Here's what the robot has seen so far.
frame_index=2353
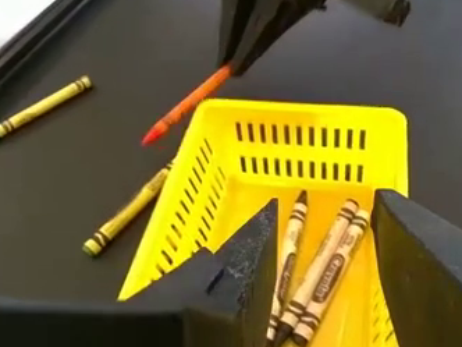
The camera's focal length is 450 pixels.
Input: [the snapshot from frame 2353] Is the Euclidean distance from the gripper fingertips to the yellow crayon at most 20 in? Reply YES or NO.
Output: YES.
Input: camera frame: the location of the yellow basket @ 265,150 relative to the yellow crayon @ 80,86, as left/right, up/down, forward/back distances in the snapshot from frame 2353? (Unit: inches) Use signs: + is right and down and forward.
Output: [5.9, 1.8, -3.7]
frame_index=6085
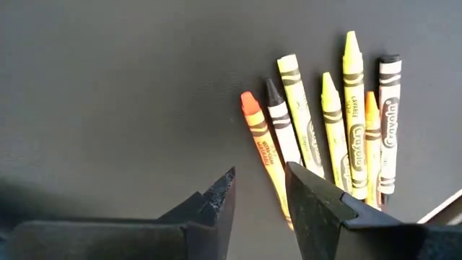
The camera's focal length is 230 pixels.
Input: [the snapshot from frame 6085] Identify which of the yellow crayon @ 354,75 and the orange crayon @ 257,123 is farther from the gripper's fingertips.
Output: yellow crayon
